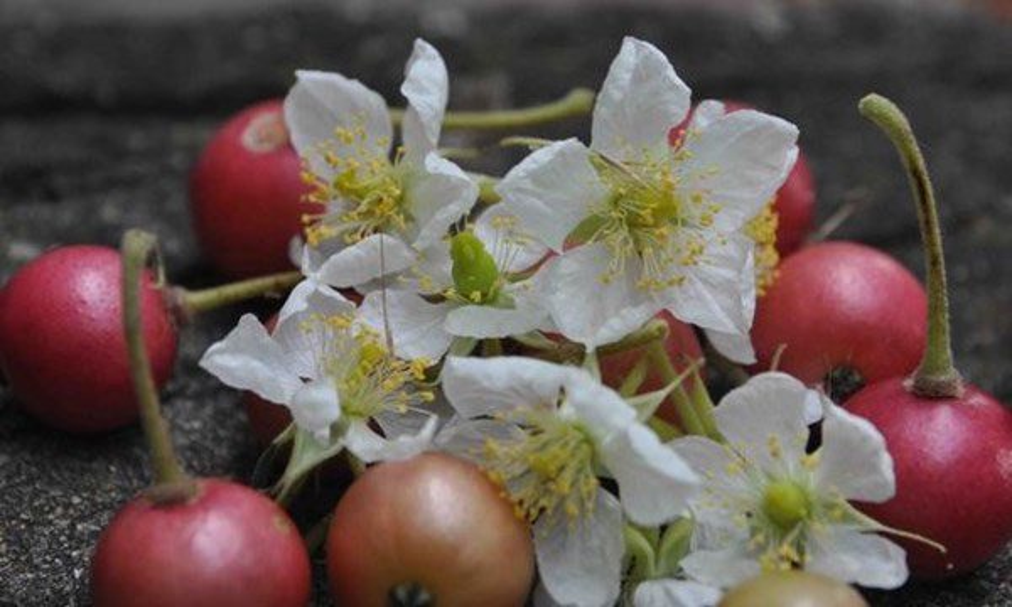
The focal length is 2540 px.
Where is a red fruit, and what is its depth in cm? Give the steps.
Pixel: (248, 194)
Opposite edges: (240, 277), (257, 103)
Apparent size = sqrt((257 - 240)^2 + (277 - 103)^2) = 175 px
Real size: about 1.3 cm
Depth = focal length * real size / apparent size = 2540 * 1.3 / 175 = 18.9 cm
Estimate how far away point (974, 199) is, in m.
0.226
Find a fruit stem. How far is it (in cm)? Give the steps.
Pixel: (938, 312)
Opposite edges: (894, 103), (948, 397)
Apparent size = sqrt((948 - 894)^2 + (397 - 103)^2) = 299 px
Real size: about 1.9 cm
Depth = focal length * real size / apparent size = 2540 * 1.9 / 299 = 16.1 cm
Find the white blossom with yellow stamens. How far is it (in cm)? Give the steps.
Pixel: (651, 206)
Opposite edges: (570, 338), (705, 112)
Apparent size = sqrt((705 - 570)^2 + (338 - 112)^2) = 263 px
Real size: about 1.7 cm
Depth = focal length * real size / apparent size = 2540 * 1.7 / 263 = 16.4 cm
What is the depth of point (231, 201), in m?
0.188
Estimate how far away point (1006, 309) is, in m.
0.207
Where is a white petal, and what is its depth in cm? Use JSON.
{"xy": [501, 383], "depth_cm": 15.1}
